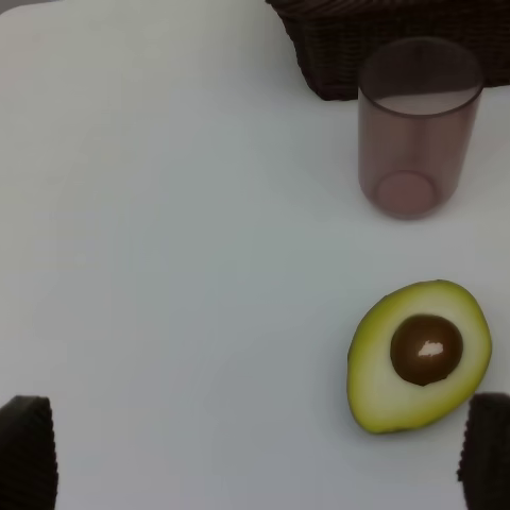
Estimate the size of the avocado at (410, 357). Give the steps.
Real span: about 6.9 cm
Edges: (348, 383), (488, 327)
Span in the image = sqrt((488 - 348)^2 + (383 - 327)^2) = 151 px
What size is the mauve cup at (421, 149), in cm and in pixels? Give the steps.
Real span: about 10.1 cm
Edges: (421, 37), (421, 217)
Span in the image = 217 - 37 = 180 px
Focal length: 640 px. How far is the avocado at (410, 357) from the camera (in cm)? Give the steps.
Distance from the camera = focal length * real span / span in the image = 640 * 6.9 / 151 = 29.2 cm
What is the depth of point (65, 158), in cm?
44.4
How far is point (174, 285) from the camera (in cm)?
37.7
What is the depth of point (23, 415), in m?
0.101
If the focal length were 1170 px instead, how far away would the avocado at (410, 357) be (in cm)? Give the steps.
Distance from the camera = focal length * real span / span in the image = 1170 * 6.9 / 151 = 53.5 cm
